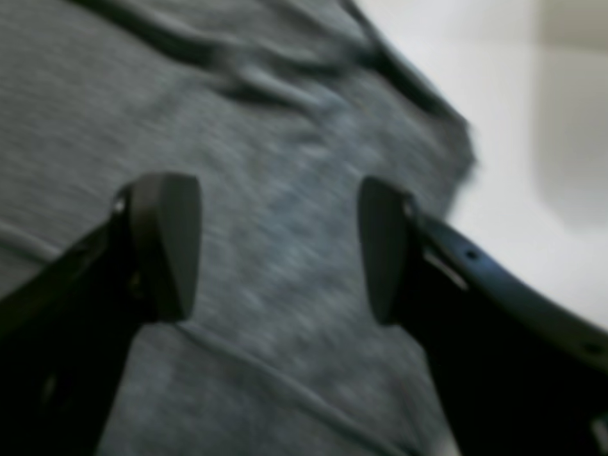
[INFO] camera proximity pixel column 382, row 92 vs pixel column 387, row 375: pixel column 387, row 375
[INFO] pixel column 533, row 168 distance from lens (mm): 238
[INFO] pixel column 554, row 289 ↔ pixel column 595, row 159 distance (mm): 111
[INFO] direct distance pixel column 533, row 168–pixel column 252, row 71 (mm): 189
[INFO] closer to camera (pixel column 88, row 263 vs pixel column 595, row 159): pixel column 88, row 263
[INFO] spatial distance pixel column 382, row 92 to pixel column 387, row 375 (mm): 167
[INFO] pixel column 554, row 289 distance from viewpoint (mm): 210
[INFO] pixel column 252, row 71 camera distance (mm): 204
